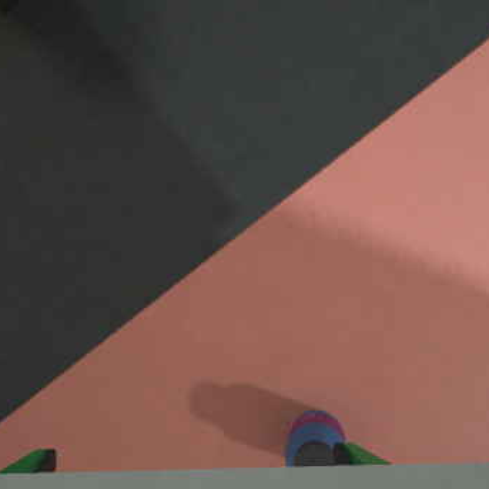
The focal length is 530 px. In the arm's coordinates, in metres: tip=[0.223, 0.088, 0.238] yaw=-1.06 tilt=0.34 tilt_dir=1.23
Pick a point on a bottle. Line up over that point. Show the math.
Bottle: pixel (312, 439)
Where the gripper would land: (284, 358)
Gap right in the image: about 0.024 m
Gap up in the image: about -0.050 m
Image right, in the arm's axes = (cos(yaw), sin(yaw)) = (cos(-1.06), sin(-1.06)) = (0.489, -0.872)
Image up, in the arm's axes = (-sin(yaw), cos(yaw)) = (0.872, 0.489)
Move = gap right * image right + gap up * image up = 0.024 * (0.489, -0.872) + (-0.050) * (0.872, 0.489) = (-0.032, -0.045) m
New position = tip + move = (0.223, 0.088) + (-0.032, -0.045) = (0.191, 0.043) m
Distance to move = sqrt((-0.032)^2 + (-0.045)^2) = 0.055 m
Already lined up (within 0.02 m)? 0.055 >= 0.02, so no
